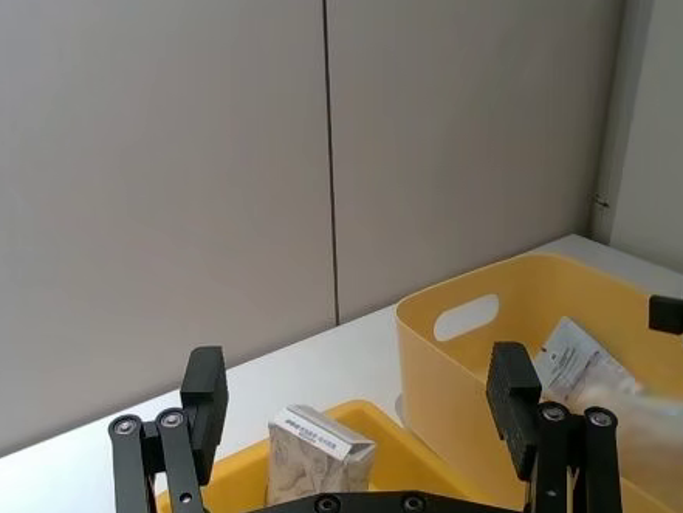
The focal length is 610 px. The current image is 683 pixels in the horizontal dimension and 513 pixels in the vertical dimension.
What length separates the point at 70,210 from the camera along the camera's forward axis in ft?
1.55

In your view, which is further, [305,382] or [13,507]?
[305,382]

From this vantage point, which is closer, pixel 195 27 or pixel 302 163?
pixel 195 27

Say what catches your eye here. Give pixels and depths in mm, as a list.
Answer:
- tub (462,369): 423 mm
- carton (313,457): 368 mm
- pale squeeze tube (624,400): 465 mm
- tray (370,420): 462 mm

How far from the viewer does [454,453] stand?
468 millimetres

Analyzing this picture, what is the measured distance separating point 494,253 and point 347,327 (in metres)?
0.27

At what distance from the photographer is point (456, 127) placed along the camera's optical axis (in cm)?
70.8

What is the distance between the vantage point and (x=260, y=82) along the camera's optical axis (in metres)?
0.54

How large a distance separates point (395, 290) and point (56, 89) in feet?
1.47

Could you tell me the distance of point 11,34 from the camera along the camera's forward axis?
1.336 ft

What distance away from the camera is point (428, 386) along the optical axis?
47.1 cm

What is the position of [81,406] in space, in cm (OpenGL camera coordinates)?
(-23.5, -13.6, -53.9)

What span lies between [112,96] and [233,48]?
0.11 meters

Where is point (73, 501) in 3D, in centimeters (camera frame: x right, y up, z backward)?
(-21.4, -19.6, -47.1)

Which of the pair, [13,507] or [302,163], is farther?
[302,163]

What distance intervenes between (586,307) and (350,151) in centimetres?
27.1

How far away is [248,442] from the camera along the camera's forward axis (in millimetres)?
538

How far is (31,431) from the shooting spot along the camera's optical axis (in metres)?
0.52
